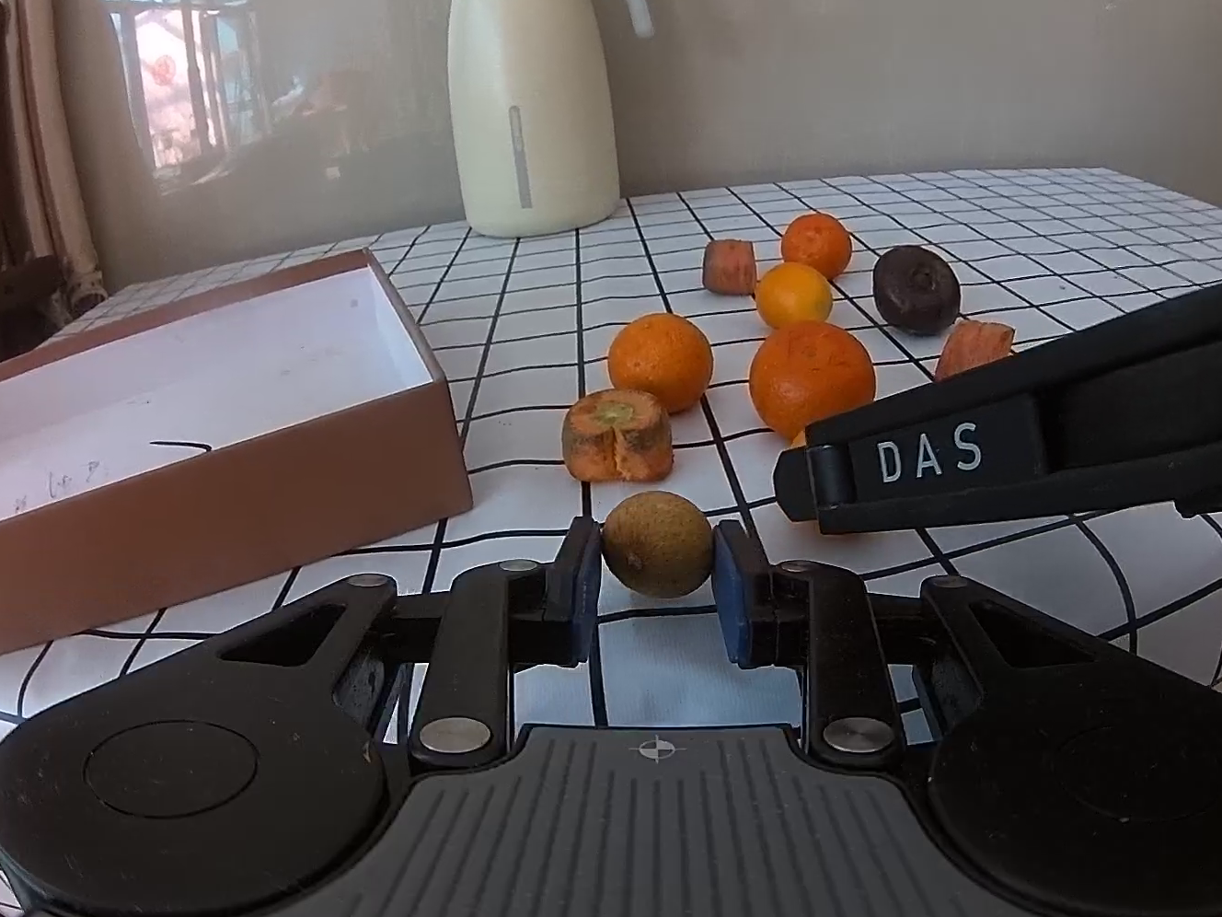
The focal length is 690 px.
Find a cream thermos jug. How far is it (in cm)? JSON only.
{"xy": [527, 69], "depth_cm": 47.7}
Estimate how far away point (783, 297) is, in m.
0.303
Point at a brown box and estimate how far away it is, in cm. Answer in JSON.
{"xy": [72, 501], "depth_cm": 14.2}
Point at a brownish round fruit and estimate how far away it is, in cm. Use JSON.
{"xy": [655, 534], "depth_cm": 14.1}
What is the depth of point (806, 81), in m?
0.631
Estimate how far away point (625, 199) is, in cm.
62.4
